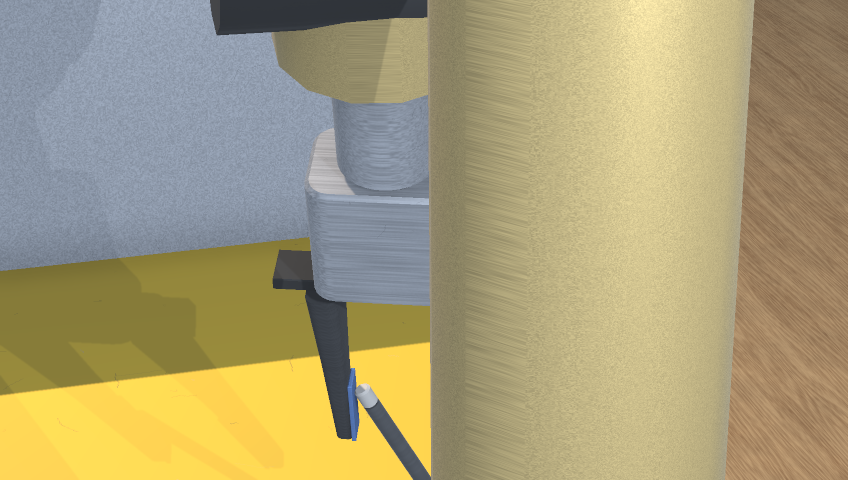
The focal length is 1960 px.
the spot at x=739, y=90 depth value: 48 centimeters
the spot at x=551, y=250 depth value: 47 centimeters
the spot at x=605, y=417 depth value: 49 centimeters
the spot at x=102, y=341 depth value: 131 centimeters
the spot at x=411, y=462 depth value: 89 centimeters
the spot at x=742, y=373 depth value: 294 centimeters
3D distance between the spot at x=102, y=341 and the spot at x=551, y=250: 88 centimeters
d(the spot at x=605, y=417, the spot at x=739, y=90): 9 centimeters
